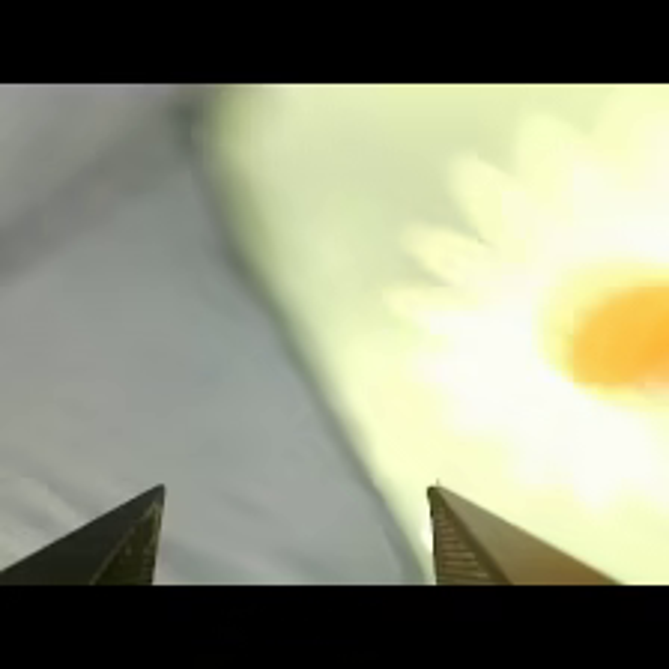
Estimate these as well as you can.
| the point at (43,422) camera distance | 34.8 centimetres |
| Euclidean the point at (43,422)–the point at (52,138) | 15.1 centimetres |
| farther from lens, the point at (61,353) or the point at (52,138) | The point at (61,353) |
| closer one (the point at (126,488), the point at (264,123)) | The point at (264,123) |
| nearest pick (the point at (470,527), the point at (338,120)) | The point at (470,527) |
